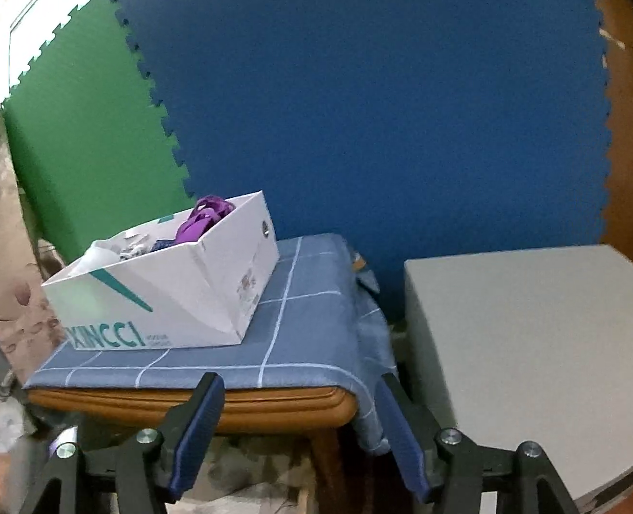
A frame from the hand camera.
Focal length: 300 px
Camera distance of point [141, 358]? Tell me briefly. Looks like 0.270 meters.
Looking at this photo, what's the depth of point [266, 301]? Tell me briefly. Depth: 0.351 meters.
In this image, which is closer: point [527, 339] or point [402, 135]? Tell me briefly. Point [527, 339], by the look of it.
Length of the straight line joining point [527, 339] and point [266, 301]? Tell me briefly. Roughly 0.303 meters.
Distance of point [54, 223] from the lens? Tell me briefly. 0.654 meters or so.
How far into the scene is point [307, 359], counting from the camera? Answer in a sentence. Point [307, 359] sits about 0.234 meters away.
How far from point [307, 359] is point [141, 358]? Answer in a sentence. They're about 0.191 meters apart.
